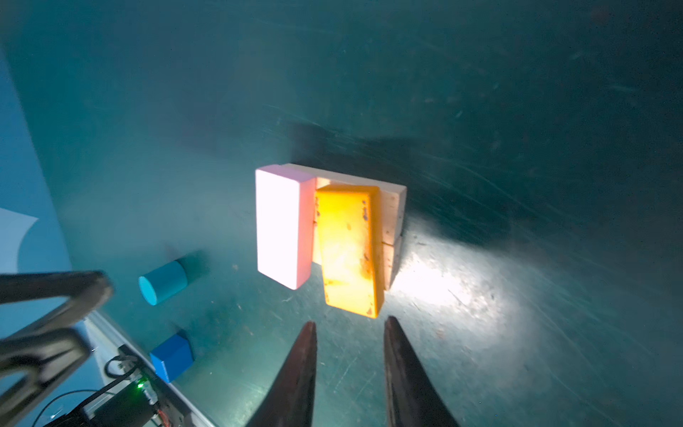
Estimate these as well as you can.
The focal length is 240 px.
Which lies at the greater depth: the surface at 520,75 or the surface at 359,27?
the surface at 359,27
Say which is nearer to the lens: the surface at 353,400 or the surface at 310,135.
the surface at 310,135
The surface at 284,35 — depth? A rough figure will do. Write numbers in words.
thirteen centimetres
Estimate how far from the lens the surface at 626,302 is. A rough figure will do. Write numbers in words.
nine centimetres
